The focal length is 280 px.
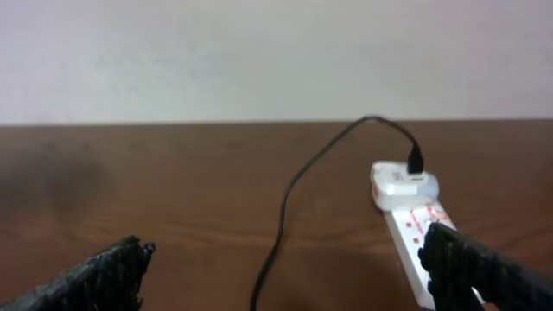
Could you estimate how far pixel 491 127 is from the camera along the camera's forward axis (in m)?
0.553

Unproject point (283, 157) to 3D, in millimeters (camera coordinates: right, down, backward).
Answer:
(17, 6, -493)

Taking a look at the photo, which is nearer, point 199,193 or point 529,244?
point 529,244

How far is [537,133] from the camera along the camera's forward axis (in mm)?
524

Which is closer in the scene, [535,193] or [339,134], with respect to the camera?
[535,193]

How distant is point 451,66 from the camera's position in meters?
0.537

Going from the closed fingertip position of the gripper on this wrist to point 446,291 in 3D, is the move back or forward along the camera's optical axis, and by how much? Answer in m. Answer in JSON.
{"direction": "back", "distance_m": 0.019}

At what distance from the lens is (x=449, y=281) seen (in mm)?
74

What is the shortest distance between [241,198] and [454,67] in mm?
477

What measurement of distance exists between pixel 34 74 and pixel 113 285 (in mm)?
761

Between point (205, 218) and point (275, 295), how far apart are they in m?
0.147

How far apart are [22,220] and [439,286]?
503 millimetres

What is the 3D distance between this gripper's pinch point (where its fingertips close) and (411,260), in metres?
0.235

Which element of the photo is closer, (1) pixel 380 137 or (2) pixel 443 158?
(2) pixel 443 158

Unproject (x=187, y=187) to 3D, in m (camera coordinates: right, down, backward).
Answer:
(-0.133, 0.052, -0.432)

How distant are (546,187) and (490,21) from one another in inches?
11.74

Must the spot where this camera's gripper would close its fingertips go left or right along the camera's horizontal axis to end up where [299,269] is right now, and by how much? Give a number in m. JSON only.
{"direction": "right", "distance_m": 0.027}

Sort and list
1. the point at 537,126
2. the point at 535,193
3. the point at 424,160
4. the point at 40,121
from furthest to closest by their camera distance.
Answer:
1. the point at 40,121
2. the point at 537,126
3. the point at 424,160
4. the point at 535,193

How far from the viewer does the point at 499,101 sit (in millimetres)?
562

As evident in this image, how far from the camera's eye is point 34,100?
65.4 centimetres

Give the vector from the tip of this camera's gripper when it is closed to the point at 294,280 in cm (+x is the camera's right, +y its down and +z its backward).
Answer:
(2.1, 9.4, -19.1)

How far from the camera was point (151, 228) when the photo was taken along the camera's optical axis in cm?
36.0

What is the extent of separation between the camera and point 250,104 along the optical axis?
0.612 m

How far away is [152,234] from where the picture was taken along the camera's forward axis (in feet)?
1.152

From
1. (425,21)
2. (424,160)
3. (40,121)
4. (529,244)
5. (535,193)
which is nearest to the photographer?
(529,244)

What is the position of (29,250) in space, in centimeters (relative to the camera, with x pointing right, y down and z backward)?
(-29.8, 11.7, -33.9)

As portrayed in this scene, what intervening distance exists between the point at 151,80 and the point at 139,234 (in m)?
0.374
